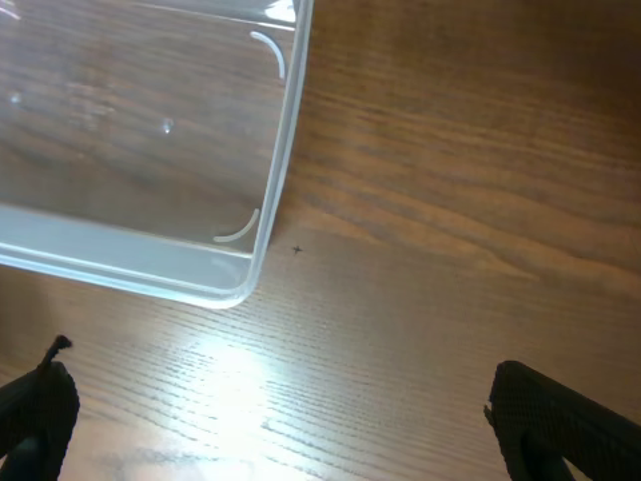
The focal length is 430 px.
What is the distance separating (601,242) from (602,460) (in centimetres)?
27.3

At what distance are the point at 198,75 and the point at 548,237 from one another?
0.260 m

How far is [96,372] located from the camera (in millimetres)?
317

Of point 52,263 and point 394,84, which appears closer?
point 52,263

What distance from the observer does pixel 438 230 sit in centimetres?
30.1

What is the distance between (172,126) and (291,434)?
0.239m

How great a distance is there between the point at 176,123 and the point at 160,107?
16 mm

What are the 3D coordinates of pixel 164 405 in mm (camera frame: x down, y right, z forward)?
(125, -118, 318)

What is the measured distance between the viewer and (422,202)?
0.299 metres

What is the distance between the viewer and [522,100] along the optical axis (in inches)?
11.48

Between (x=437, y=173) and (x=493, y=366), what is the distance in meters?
0.138

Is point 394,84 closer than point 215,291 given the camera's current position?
No

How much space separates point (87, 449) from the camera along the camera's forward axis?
0.323m

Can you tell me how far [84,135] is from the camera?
0.301m

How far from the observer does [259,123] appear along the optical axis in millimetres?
296

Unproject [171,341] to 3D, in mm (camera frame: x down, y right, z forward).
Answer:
(75, -111, 313)

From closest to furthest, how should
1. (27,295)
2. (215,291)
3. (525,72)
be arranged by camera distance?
1. (215,291)
2. (525,72)
3. (27,295)

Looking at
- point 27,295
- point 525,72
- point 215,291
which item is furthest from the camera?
point 27,295

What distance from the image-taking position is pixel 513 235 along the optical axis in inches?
11.81

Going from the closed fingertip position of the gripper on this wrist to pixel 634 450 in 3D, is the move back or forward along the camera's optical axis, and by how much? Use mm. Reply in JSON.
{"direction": "back", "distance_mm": 28}

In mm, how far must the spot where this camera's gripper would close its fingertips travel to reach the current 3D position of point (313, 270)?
211

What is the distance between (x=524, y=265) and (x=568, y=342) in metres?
0.060

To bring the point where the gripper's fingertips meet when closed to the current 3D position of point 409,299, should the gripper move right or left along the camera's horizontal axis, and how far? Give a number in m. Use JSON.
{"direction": "right", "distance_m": 0.070}

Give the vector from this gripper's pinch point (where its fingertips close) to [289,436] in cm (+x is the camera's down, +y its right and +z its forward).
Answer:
(10.9, -1.4, 22.3)

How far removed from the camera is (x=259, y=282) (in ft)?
1.008

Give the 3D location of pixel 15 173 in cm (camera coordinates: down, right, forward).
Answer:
(-5.1, -23.1, 30.6)
